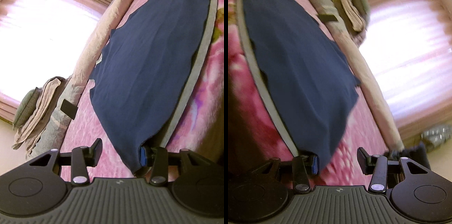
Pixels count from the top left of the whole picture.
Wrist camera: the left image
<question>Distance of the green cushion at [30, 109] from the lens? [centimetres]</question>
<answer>89.8 cm</answer>
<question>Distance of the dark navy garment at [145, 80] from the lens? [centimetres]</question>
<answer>17.6 cm</answer>
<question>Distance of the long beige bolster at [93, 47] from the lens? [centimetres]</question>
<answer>73.3 cm</answer>
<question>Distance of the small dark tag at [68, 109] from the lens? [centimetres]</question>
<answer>75.3 cm</answer>
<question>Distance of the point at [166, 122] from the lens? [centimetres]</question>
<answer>12.9 cm</answer>
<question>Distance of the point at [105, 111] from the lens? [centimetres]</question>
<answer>26.4 cm</answer>
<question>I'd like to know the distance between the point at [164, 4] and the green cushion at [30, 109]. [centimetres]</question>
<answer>103.9 cm</answer>
